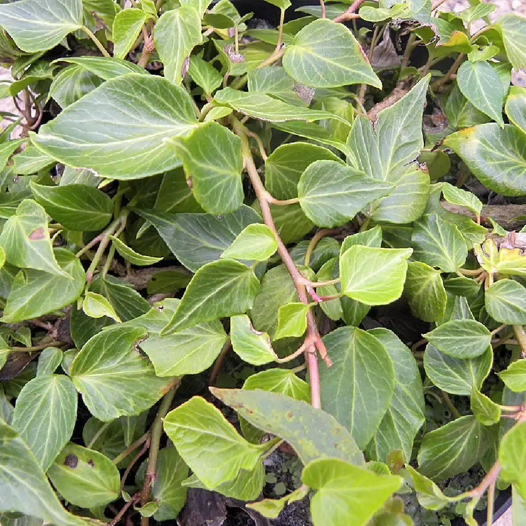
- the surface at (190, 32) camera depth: 31 centimeters
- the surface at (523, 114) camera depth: 36 centimeters
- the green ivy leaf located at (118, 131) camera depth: 27 centimeters
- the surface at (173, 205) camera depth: 31 centimeters
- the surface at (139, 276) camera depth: 35 centimeters
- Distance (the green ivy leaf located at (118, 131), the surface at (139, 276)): 10 centimeters
